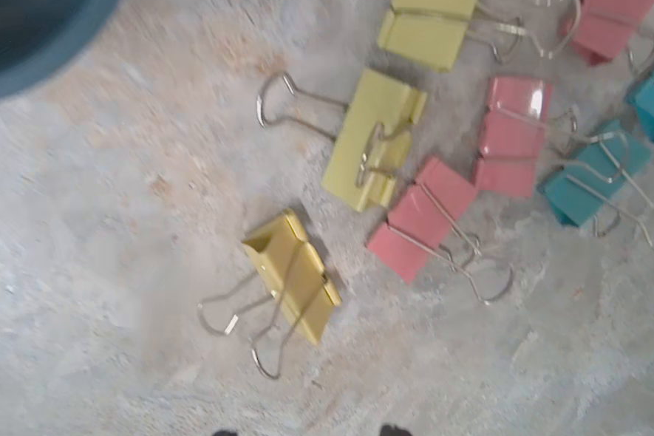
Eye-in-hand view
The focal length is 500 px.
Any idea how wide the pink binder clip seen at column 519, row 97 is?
~28 mm
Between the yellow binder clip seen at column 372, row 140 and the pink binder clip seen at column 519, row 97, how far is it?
~75 mm
